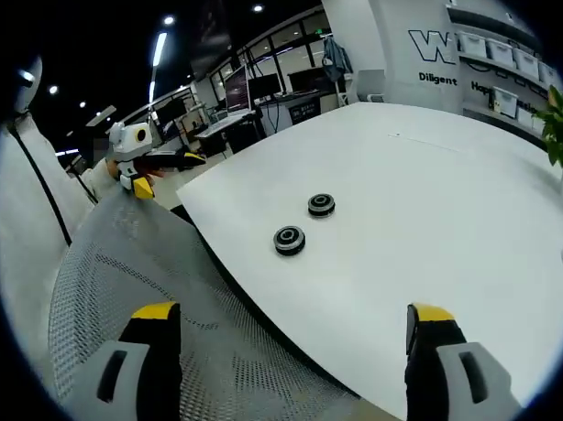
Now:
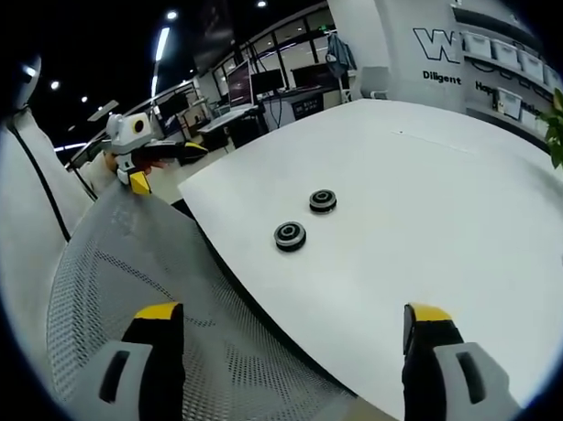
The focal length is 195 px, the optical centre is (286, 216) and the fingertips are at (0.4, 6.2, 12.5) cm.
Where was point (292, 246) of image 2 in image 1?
[291, 250]
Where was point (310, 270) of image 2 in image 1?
[309, 274]
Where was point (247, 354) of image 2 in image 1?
[247, 357]
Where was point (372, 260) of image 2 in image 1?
[369, 261]
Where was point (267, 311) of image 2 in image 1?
[268, 316]
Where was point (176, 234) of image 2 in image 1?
[176, 239]
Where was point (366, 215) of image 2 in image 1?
[363, 218]
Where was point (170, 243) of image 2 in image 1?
[170, 247]
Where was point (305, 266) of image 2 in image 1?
[305, 270]
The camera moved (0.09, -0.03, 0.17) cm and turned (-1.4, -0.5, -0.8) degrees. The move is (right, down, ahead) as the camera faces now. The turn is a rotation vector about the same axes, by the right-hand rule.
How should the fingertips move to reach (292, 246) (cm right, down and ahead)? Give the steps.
In image 1: (291, 250)
Lens distortion: small
Corrected for the turn = (291, 250) rotated by (1.4, 0.5, 0.8) degrees = (292, 245)
Shift in y = 245 − 246 = -1 px, too small to triangulate
Depth ≈ 25.3 cm
Right of the camera ≈ 0.8 cm
Down from the camera ≈ 4.1 cm
From the fingertips = (right, down, depth) − fingertips = (0.8, 4.1, 25.3) − (0.4, 6.2, 12.5) = (0.4, -2.1, 12.8) cm
Would closing now pinch that exact spot? no
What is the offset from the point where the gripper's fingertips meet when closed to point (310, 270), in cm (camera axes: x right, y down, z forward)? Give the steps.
In image 1: (309, 274)
Lens distortion: small
Corrected for the turn = (309, 274) rotated by (1.4, 0.5, 0.8) degrees = (310, 269)
Shift in y = 269 − 270 = -1 px, too small to triangulate
Depth ≈ 22.9 cm
Right of the camera ≈ 2.9 cm
Down from the camera ≈ 6.6 cm
From the fingertips = (right, down, depth) − fingertips = (2.9, 6.6, 22.9) − (0.4, 6.2, 12.5) = (2.5, 0.4, 10.4) cm
Would closing now pinch that exact spot? no
